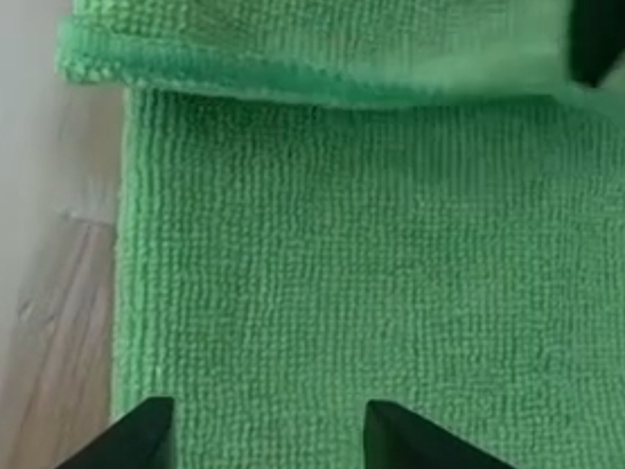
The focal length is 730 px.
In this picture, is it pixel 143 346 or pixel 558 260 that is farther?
pixel 558 260

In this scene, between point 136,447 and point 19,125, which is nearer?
point 136,447

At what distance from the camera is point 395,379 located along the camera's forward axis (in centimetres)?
14.6

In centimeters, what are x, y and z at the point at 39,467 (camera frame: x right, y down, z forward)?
(-4.9, 4.2, 12.3)

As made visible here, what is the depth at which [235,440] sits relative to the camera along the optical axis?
5.18 inches

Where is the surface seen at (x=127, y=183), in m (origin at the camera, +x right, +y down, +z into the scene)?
(-0.035, -0.010, 0.136)

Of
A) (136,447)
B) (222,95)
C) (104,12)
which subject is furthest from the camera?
(222,95)

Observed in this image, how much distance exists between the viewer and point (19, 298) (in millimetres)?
128

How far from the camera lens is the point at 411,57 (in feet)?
0.476

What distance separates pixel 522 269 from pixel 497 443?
1.43 inches

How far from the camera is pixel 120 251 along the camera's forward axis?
13.3 cm

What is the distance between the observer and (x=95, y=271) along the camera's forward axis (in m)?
0.134

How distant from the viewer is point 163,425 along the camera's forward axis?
0.304 ft

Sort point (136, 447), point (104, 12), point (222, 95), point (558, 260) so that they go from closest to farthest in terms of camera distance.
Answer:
point (136, 447), point (104, 12), point (222, 95), point (558, 260)

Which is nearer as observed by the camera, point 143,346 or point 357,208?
point 143,346

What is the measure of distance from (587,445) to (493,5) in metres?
0.090

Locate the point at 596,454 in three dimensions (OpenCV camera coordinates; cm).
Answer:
(5.7, 4.5, 15.5)

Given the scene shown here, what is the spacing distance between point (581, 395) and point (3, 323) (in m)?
0.117

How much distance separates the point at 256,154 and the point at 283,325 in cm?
3.4

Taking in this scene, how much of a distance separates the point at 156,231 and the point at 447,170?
0.063 metres

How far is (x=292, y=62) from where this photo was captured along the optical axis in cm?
13.6

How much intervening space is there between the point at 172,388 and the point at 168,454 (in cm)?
3.9

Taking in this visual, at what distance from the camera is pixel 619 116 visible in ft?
0.544
